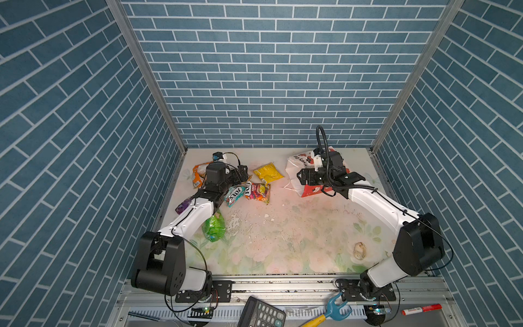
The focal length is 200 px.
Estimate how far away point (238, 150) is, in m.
1.25
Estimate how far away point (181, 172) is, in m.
1.15
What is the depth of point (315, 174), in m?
0.79
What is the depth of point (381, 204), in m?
0.53
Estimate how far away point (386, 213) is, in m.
0.50
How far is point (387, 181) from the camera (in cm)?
115.6
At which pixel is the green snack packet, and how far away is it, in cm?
(233, 194), 97.9 cm
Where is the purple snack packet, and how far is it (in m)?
(182, 206), 0.928 m
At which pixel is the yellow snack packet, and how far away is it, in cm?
(268, 172), 108.6 cm
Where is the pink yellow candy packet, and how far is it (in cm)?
(261, 191), 97.1 cm
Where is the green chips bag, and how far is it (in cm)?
(215, 224), 80.5 cm
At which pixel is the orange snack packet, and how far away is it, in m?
(201, 168), 1.074 m
